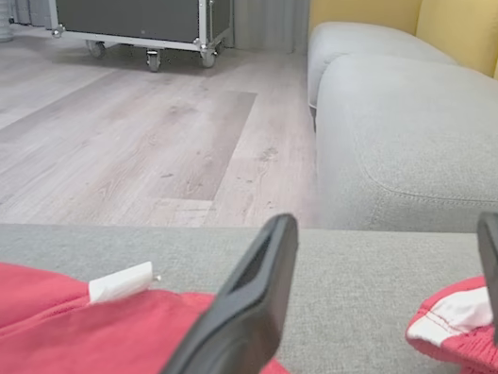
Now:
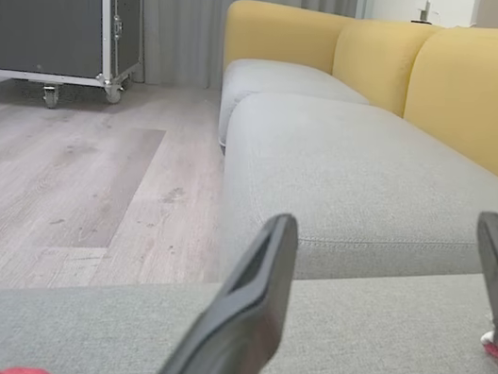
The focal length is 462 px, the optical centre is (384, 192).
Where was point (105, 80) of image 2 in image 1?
[201, 45]
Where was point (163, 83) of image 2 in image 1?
[252, 48]
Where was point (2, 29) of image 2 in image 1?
out of view
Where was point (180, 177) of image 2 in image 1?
[273, 137]
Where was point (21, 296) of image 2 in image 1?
[171, 232]
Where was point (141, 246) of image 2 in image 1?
[241, 201]
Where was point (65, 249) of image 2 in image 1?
[175, 201]
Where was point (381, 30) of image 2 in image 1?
out of view
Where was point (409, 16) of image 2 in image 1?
out of view
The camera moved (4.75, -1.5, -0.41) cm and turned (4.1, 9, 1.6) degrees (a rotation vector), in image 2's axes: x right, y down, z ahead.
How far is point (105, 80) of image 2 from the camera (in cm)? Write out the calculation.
In image 1: (201, 45)
Lens distortion: small
Corrected for the turn = (201, 45) rotated by (-4.1, -9, -1.6) degrees = (112, 77)
Disparity in x = 112 - 105 = 7 px, too small to triangulate
Depth ≈ 220.0 cm
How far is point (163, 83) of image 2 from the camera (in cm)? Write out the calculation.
In image 1: (252, 48)
Lens distortion: small
Corrected for the turn = (252, 48) rotated by (-4.1, -9, -1.6) degrees = (169, 81)
Disparity in x = 169 - 163 = 6 px, too small to triangulate
Depth ≈ 323.9 cm
